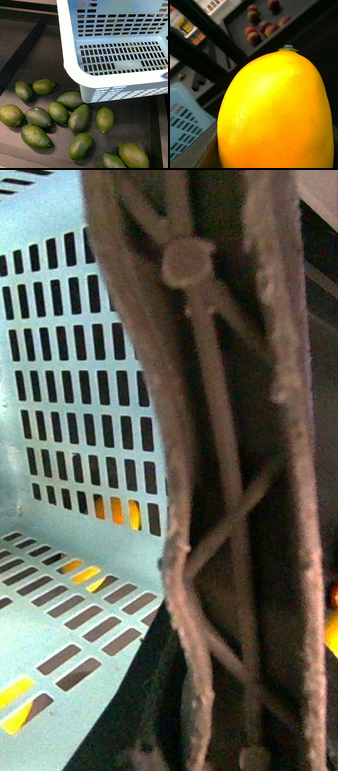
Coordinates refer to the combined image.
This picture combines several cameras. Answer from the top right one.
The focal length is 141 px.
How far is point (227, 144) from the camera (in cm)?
6.5
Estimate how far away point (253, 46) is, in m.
0.831
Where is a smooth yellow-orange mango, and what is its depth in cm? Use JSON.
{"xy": [276, 117], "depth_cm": 6.1}
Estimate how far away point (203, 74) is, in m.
0.671
